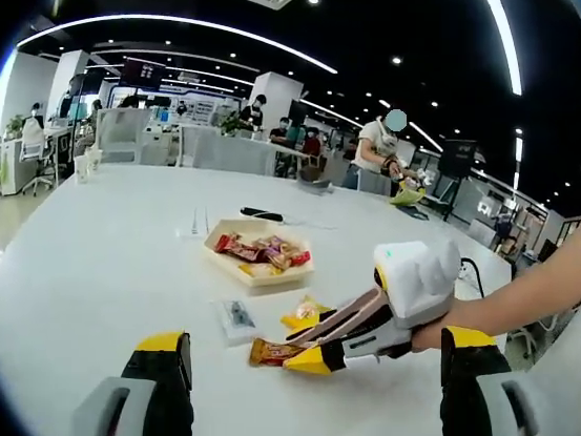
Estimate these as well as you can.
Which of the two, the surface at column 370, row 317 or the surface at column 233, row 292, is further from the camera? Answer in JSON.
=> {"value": "surface at column 233, row 292"}
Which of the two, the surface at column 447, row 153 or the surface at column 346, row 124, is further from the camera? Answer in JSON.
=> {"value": "surface at column 346, row 124"}
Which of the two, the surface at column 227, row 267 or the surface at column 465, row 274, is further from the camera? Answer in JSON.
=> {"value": "surface at column 465, row 274"}
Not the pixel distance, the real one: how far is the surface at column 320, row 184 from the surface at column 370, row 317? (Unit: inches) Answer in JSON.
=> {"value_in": 34.4}
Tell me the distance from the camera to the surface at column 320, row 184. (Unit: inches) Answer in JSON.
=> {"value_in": 40.5}
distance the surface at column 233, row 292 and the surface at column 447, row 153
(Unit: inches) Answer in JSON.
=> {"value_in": 88.6}
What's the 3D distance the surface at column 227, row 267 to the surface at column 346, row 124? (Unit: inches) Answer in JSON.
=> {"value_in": 227.3}
